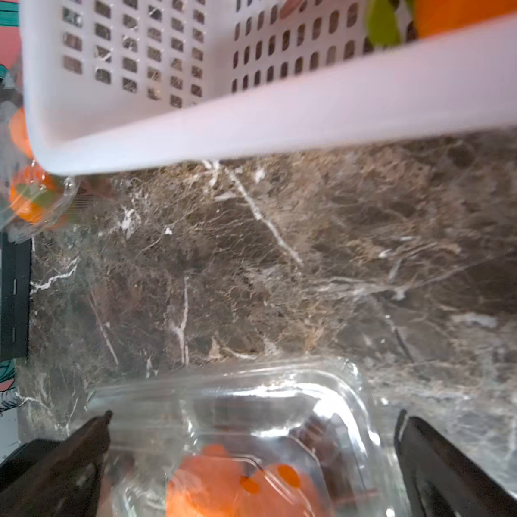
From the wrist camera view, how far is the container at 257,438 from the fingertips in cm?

~12.3 centimeters

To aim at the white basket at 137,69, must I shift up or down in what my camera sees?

up

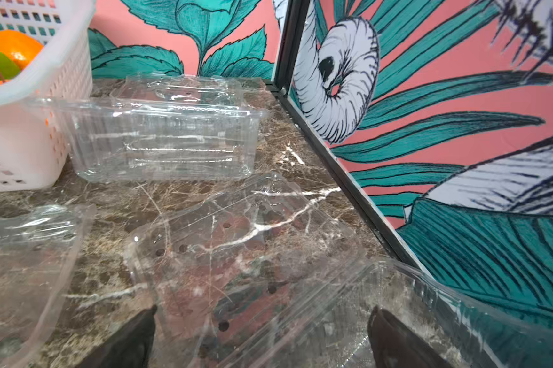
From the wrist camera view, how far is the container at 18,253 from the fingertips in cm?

~21.1 centimeters

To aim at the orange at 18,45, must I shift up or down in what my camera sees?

up

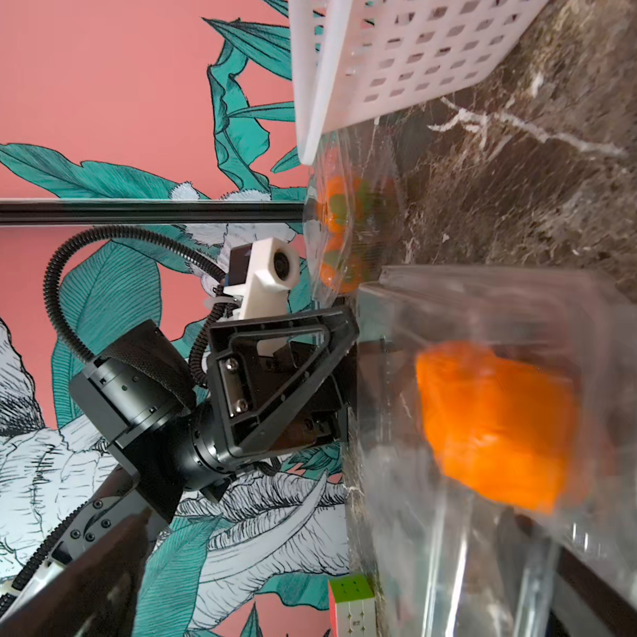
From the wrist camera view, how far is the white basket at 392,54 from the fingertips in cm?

~16.7 centimeters

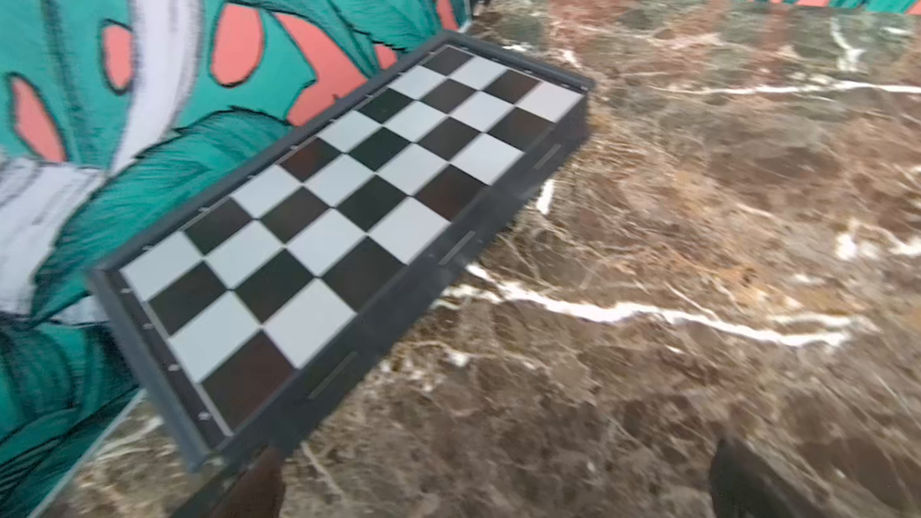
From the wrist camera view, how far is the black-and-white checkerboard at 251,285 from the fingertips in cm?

~14.2 centimeters

